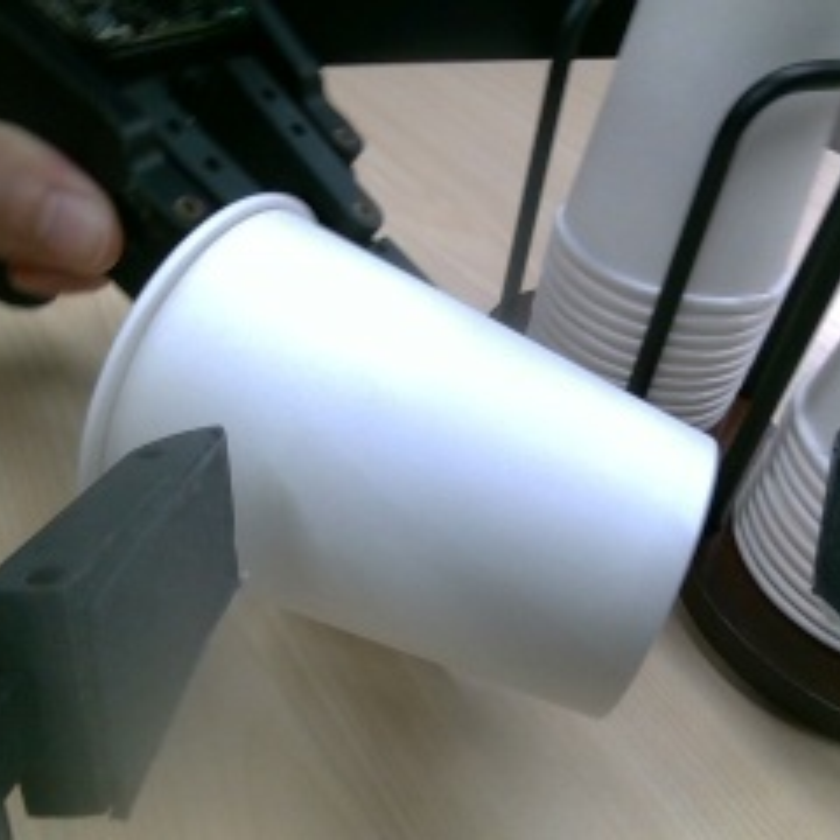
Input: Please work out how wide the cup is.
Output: 2.4 in.
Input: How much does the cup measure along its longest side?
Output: 3.7 in.
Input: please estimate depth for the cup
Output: 4.6 in.
